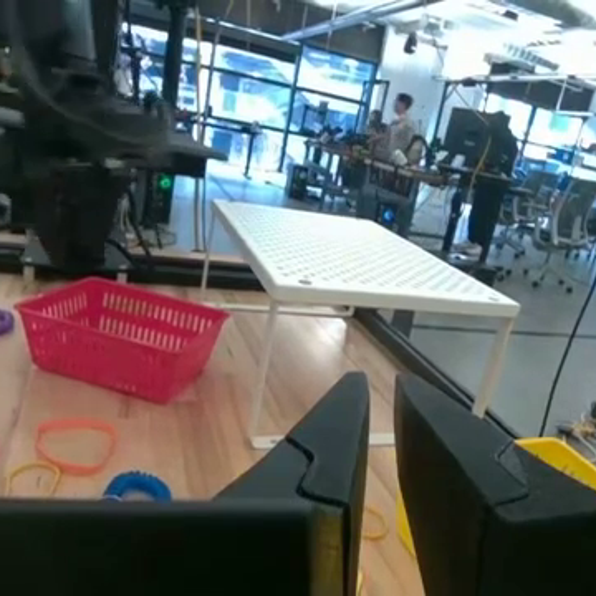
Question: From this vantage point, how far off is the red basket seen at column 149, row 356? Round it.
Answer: 44 cm.

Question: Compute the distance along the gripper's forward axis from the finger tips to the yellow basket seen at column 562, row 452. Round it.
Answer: 24 cm.

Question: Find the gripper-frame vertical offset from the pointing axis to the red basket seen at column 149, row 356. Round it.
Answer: 14 cm down.

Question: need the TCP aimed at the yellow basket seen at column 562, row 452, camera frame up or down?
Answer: Down.

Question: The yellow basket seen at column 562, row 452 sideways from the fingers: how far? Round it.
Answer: 16 cm to the right.

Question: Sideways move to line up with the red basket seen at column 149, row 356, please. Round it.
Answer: 17 cm to the left.

